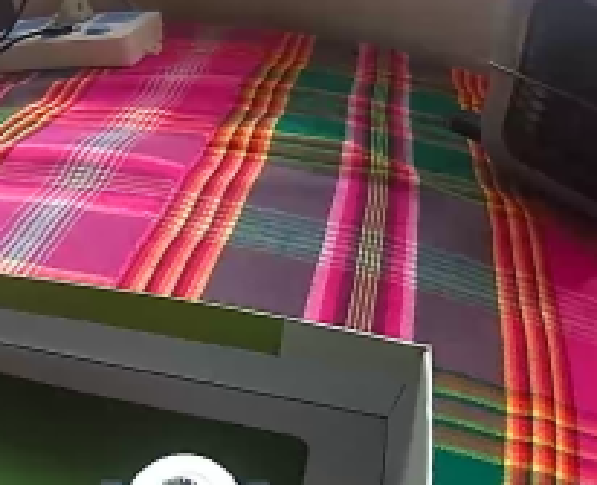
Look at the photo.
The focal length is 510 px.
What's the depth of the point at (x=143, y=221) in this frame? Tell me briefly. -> The point at (x=143, y=221) sits about 0.202 m away.
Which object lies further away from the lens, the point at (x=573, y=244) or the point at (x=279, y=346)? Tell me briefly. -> The point at (x=573, y=244).
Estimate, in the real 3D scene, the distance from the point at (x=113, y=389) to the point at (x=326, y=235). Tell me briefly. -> ~0.107 m
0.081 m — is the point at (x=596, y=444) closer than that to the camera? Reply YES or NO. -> NO.
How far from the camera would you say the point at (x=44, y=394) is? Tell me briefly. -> Estimated at 0.133 m.
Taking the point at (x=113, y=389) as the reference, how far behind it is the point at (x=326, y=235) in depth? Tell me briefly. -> The point at (x=326, y=235) sits 0.071 m further back.
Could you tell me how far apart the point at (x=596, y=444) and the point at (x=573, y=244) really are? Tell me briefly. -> The distance is about 0.115 m.
